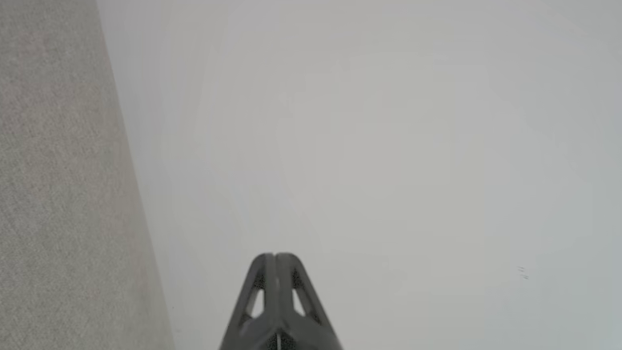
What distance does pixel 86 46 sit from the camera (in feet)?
0.989

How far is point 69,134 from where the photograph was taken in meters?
0.259

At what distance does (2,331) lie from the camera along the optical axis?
0.180 metres

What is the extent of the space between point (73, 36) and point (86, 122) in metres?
0.063

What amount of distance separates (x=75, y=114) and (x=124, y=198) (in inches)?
4.10

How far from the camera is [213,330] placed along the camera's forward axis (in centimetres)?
74.8

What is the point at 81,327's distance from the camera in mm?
255

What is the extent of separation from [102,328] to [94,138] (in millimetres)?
150

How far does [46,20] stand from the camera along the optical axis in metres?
0.243

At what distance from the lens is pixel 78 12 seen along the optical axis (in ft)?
0.960

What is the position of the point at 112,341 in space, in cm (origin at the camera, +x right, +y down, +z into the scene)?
(-16.2, 13.6, 30.0)

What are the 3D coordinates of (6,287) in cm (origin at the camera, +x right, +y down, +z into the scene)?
(-15.8, 5.8, 18.6)

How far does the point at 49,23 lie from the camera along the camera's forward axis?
24.7 centimetres

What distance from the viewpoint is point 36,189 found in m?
0.217

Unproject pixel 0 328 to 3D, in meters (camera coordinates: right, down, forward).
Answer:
(-0.157, 0.078, 0.179)
